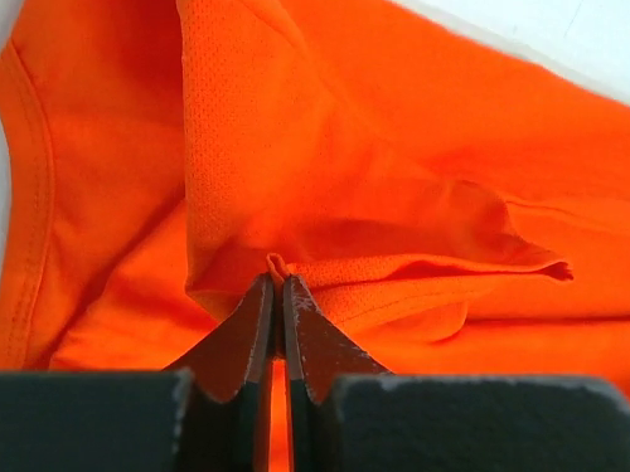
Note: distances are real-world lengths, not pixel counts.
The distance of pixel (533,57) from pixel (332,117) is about 5.0 inches.
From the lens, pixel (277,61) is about 6.8 inches away.
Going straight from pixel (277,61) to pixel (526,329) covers 8.7 inches.
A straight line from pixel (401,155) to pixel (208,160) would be 4.3 inches long.
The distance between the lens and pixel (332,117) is 8.1 inches.
